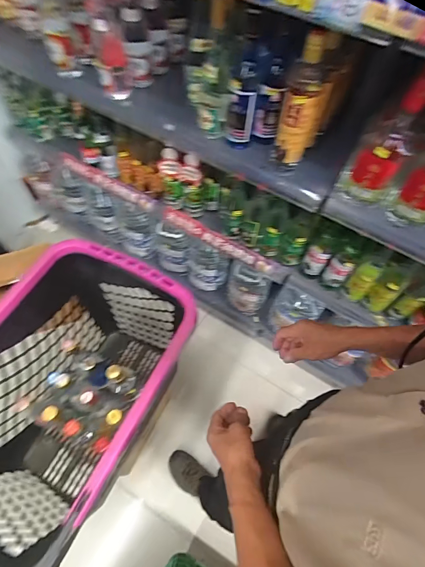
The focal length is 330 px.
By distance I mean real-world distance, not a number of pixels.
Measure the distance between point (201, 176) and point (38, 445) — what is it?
0.900 meters

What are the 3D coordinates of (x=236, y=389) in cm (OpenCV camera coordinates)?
(9.7, 41.7, 132.0)

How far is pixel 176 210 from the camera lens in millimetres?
1095

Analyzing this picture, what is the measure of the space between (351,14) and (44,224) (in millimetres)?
1613

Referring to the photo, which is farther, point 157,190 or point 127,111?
point 157,190

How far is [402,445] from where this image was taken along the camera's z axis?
10.02 inches

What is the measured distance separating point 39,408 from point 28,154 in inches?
40.98

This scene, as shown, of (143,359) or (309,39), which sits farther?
(143,359)

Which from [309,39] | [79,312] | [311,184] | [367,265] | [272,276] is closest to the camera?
[309,39]

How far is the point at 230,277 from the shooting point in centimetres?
118.6

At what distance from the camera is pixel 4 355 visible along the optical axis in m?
0.748

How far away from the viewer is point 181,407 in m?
1.253

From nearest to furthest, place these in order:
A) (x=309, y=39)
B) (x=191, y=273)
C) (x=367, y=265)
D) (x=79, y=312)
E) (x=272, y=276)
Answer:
(x=309, y=39)
(x=367, y=265)
(x=79, y=312)
(x=272, y=276)
(x=191, y=273)

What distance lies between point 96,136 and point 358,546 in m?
1.152

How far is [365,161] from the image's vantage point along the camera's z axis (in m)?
0.621

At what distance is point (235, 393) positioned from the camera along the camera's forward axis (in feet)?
4.316

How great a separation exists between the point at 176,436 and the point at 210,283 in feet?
1.901

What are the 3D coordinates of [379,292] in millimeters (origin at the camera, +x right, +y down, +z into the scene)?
(436, 24, 874)

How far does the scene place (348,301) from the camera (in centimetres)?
98.0

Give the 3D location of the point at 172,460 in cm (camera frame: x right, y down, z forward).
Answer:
(-13.9, 61.8, 117.0)

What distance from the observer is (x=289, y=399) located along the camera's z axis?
131.6cm

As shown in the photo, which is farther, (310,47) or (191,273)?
(191,273)

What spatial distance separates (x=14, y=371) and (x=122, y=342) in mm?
360
